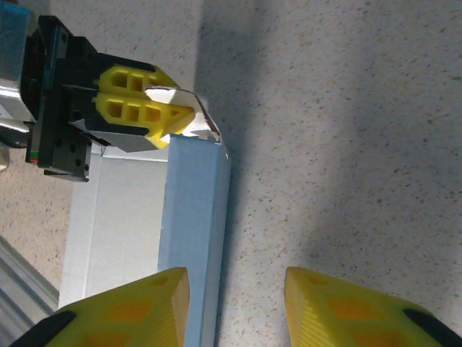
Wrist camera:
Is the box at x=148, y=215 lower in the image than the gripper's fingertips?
no
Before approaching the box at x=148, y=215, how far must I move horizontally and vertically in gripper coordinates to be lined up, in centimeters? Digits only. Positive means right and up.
(-9.6, -10.6)
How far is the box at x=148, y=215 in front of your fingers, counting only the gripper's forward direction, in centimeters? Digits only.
19.6
